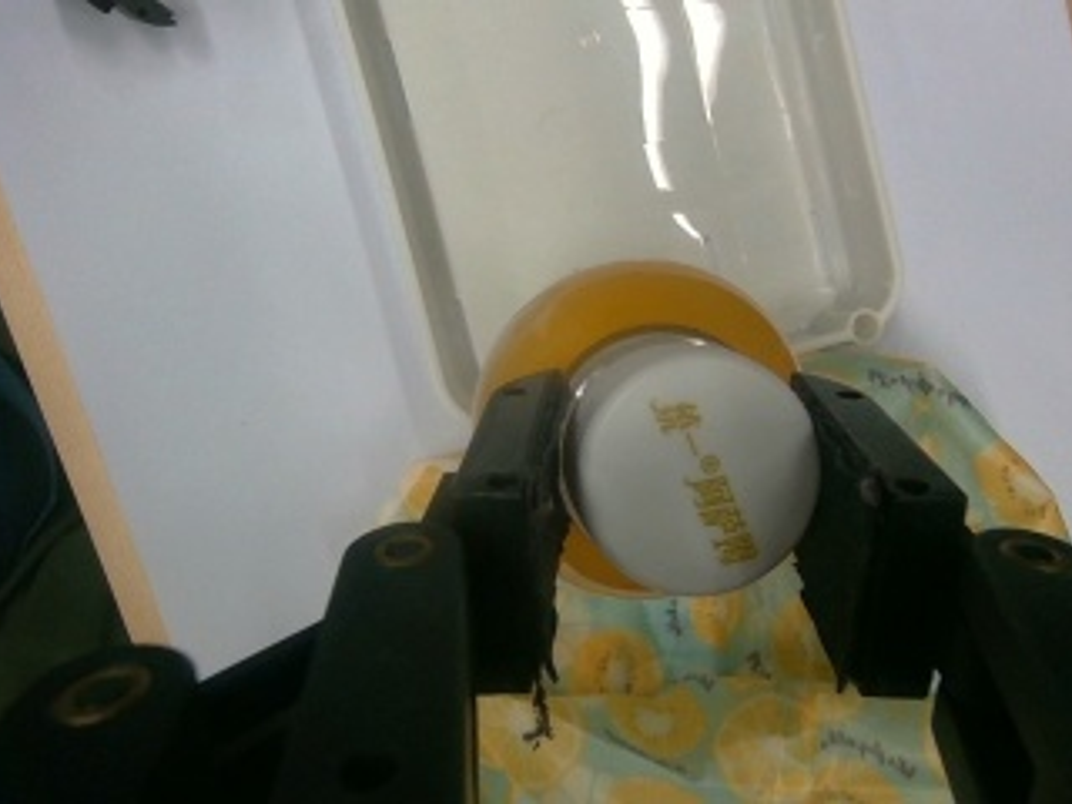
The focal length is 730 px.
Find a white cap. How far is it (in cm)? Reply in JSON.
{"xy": [688, 460], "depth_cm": 9.1}
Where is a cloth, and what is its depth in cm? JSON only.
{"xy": [698, 711], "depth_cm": 30.1}
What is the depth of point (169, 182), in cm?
30.3
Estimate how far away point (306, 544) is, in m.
0.322
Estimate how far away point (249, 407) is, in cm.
31.4
